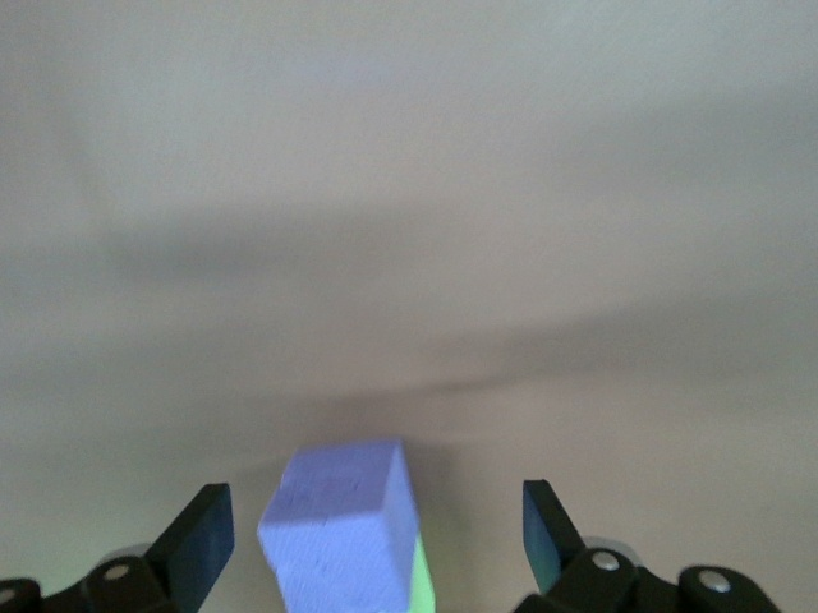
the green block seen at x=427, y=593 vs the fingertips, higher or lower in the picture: lower
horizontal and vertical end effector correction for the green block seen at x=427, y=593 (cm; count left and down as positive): -2.1, 12.1
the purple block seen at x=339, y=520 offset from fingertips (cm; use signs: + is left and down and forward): 1.7, 2.4, 2.2
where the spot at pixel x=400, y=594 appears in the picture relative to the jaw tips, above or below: below
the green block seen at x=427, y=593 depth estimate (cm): 28.8
